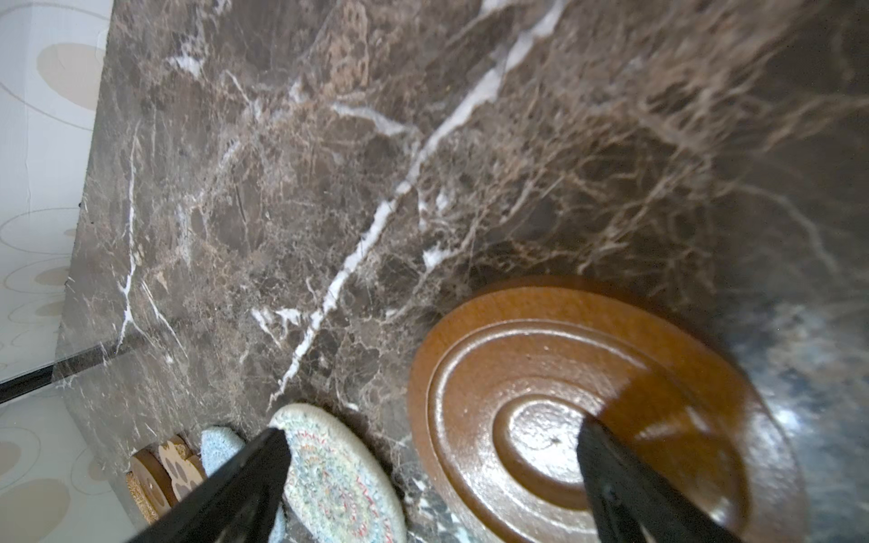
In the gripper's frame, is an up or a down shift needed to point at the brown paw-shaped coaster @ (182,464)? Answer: down
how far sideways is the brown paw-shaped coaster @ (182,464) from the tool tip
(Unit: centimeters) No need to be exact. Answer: left by 25 cm
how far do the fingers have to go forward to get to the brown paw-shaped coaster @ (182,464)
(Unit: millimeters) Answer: 133 mm
